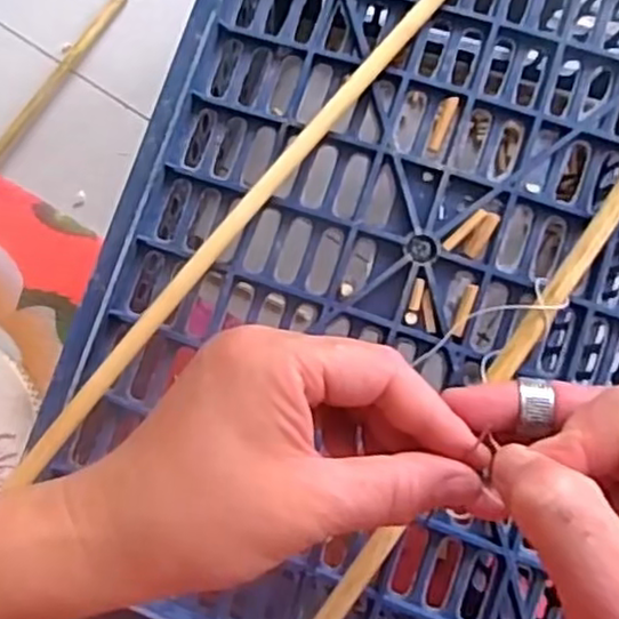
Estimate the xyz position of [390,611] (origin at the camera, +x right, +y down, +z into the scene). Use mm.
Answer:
(38, 155, 410)

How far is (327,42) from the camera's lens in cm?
42.5

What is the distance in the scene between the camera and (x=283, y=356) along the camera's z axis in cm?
23.0

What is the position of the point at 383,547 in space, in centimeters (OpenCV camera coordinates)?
(3.3, 11.6, 38.8)

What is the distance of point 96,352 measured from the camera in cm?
39.9

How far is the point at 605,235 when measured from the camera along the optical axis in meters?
0.411

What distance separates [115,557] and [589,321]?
291mm

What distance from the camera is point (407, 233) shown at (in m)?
0.412

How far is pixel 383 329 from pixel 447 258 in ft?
0.168

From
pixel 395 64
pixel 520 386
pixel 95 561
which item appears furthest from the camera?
pixel 395 64

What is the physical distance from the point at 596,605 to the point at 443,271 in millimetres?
236

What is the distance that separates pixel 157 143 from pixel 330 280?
124 mm

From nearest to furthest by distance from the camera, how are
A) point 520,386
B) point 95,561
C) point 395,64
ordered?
point 95,561 → point 520,386 → point 395,64

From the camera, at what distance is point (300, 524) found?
0.740 feet

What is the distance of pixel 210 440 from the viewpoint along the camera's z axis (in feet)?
0.721

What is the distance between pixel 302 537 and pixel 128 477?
0.177ft

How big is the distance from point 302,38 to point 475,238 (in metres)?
0.150

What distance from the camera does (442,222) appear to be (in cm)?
41.6

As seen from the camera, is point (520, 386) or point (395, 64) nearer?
point (520, 386)

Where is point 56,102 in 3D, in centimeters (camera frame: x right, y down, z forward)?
(-24.9, -20.4, 68.9)

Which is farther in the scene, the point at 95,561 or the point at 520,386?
the point at 520,386

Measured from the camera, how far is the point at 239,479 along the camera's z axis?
0.720ft
